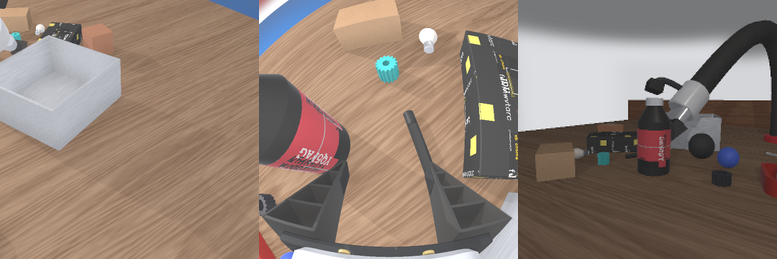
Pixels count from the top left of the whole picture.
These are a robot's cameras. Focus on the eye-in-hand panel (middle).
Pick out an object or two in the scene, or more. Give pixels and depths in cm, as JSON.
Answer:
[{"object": "gear", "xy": [388, 71], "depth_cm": 15.1}, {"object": "bottle", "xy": [276, 122], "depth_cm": 6.4}, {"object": "bulb", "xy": [428, 39], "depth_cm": 15.9}, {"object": "box", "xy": [503, 112], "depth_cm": 9.8}]

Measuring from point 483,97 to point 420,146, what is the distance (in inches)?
2.63

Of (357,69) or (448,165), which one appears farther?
(357,69)

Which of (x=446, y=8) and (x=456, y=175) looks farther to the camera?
(x=446, y=8)

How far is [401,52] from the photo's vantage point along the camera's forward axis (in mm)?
181

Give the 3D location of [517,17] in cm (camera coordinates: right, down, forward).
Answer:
(26.1, -22.5, 18.1)

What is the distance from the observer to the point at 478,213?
71mm

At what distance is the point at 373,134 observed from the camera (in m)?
0.15

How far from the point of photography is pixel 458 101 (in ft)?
0.49

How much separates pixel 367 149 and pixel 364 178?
28 millimetres

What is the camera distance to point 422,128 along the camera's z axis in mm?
147

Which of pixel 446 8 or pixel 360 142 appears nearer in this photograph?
pixel 360 142

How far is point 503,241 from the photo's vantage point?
0.08 metres

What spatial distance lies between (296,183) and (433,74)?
0.20 meters

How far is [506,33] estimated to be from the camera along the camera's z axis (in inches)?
6.70

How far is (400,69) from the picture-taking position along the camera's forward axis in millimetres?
172

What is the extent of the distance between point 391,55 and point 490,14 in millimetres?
217

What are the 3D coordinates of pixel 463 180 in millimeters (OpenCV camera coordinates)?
(68, 46, 126)
